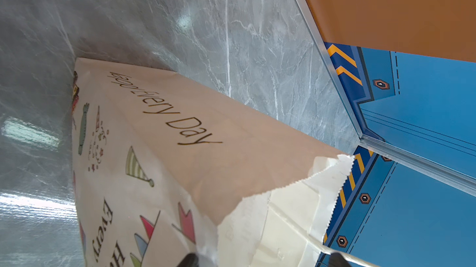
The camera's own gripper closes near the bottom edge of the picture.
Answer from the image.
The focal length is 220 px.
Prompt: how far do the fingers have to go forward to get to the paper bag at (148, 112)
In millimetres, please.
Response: 78 millimetres

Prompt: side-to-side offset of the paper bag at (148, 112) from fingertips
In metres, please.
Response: Left by 0.078 metres

